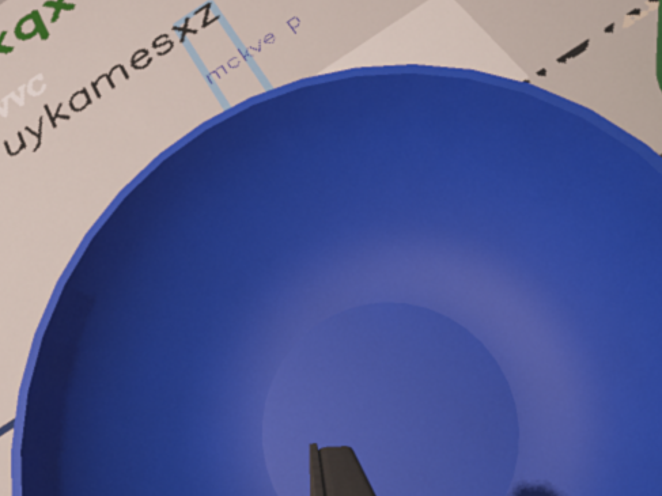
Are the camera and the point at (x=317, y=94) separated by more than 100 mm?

Yes

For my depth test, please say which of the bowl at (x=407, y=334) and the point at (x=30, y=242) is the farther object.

The point at (x=30, y=242)

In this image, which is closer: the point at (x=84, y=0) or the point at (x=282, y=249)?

The point at (x=282, y=249)

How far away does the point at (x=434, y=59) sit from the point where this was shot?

261 mm

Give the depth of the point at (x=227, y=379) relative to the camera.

229 mm

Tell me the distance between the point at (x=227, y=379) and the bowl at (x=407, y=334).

57 mm

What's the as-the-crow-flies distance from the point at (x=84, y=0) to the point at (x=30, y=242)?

117 mm

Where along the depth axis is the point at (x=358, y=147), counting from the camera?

221 mm

